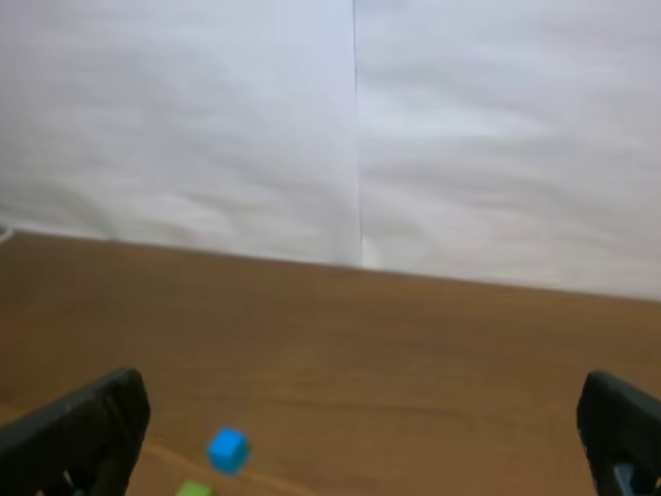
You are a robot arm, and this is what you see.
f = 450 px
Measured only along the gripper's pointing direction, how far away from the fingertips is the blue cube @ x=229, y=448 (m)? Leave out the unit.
0.209
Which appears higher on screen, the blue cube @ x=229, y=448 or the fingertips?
the fingertips
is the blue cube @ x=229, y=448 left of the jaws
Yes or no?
yes
